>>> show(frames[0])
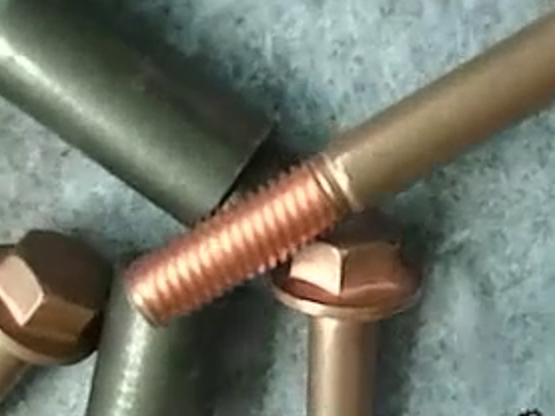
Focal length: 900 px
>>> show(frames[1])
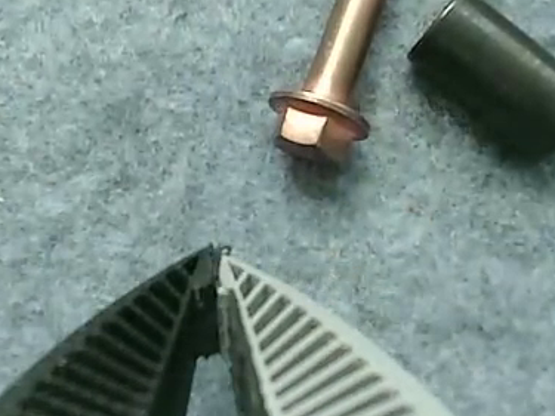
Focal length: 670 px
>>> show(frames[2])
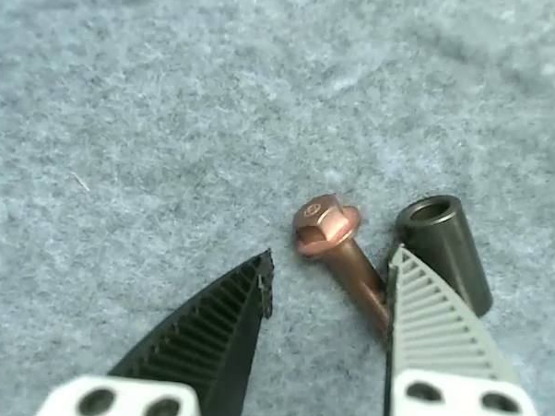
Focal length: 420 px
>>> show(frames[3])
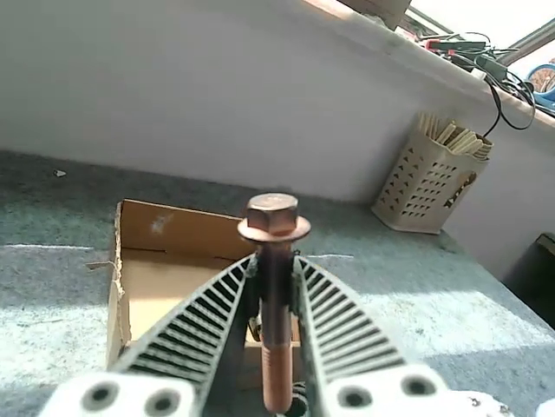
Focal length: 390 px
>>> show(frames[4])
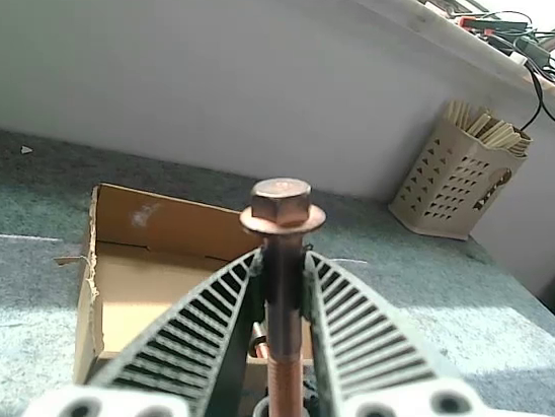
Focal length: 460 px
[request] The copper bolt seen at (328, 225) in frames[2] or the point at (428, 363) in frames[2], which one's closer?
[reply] point at (428, 363) in frames[2]
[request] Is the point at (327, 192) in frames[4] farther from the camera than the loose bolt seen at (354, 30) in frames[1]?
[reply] Yes
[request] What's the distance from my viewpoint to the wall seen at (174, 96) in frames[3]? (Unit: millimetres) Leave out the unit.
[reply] 460
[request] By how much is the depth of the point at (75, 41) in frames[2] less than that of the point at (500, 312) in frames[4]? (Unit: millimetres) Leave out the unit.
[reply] 465
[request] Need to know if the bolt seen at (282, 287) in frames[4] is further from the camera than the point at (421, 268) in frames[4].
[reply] No
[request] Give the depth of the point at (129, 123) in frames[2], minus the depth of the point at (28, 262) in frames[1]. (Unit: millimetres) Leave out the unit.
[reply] -23
